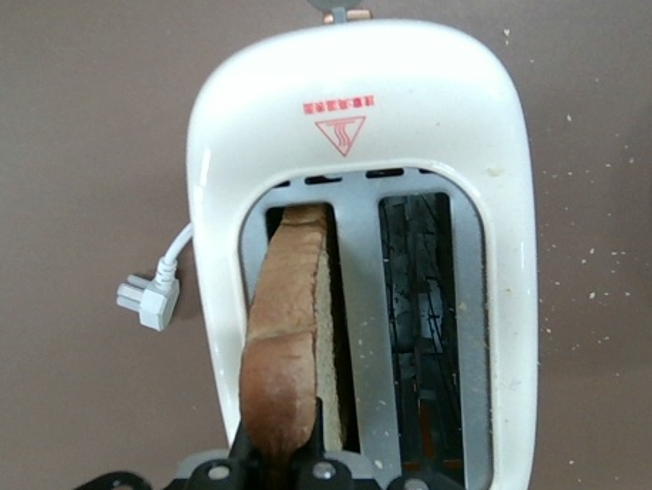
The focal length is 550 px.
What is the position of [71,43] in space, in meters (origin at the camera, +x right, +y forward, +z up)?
(-0.162, 0.341, 0.128)

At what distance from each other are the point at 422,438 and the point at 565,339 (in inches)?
7.37

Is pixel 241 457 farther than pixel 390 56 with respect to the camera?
No

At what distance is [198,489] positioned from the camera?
113 millimetres

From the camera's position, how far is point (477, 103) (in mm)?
183

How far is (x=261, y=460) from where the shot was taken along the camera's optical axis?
0.134 m

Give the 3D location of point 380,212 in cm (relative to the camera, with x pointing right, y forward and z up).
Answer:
(2.0, 20.1, 1.2)

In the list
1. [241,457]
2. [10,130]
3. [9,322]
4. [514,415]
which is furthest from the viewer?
[9,322]

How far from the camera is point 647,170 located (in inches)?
13.35

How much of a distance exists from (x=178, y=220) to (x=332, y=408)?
21.3 cm

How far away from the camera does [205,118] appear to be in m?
0.191

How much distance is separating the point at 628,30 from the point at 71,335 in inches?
16.43

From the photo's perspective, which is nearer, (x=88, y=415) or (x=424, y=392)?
(x=424, y=392)

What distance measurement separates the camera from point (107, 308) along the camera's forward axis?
0.391 metres

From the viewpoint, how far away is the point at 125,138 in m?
0.356

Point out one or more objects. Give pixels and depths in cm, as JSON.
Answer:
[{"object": "bread slice", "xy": [288, 329], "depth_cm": 14.4}]

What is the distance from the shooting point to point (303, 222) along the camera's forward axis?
0.639 feet

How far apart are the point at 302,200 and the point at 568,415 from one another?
0.294 metres
